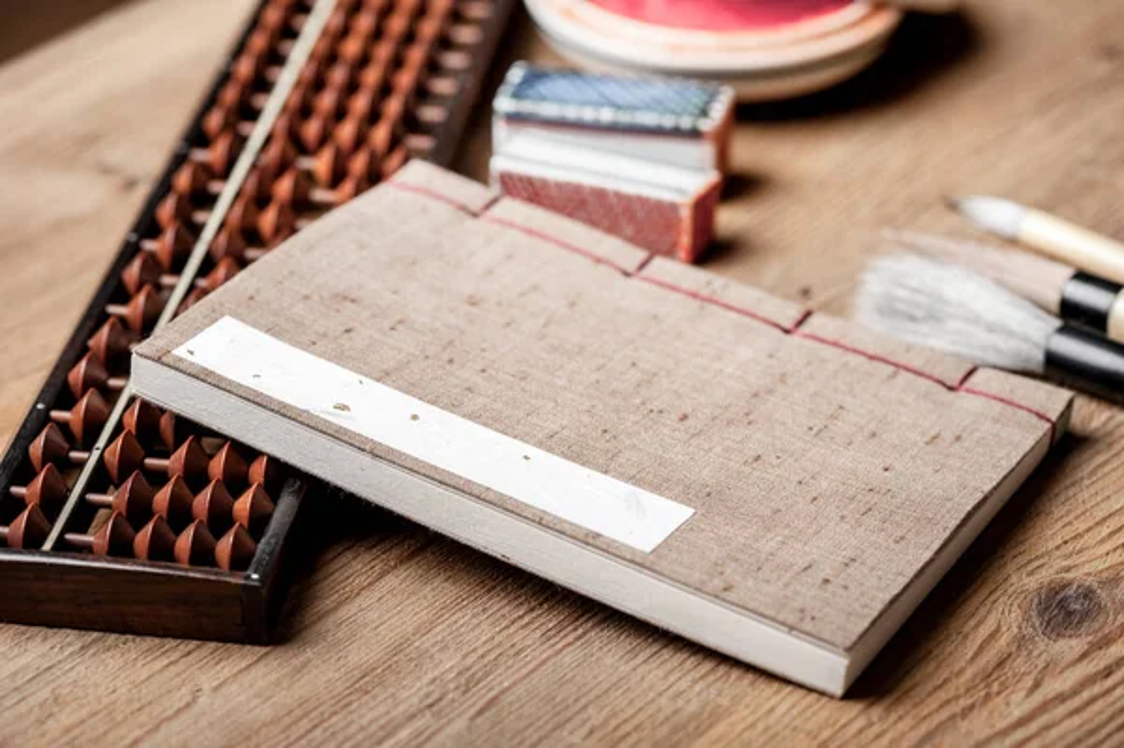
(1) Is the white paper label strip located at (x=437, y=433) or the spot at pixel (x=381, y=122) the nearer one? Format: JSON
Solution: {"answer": "white paper label strip located at (x=437, y=433)"}
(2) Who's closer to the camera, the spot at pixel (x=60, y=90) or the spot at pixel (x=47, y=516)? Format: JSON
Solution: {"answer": "spot at pixel (x=47, y=516)"}
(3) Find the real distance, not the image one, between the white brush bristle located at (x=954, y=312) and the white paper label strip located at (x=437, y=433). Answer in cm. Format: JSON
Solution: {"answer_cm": 14.9}
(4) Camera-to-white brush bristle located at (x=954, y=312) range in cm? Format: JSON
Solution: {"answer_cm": 63.1}
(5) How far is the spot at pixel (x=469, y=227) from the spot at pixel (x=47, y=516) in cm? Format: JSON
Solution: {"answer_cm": 13.4}
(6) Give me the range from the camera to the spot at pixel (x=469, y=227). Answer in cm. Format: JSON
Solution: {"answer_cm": 63.3}
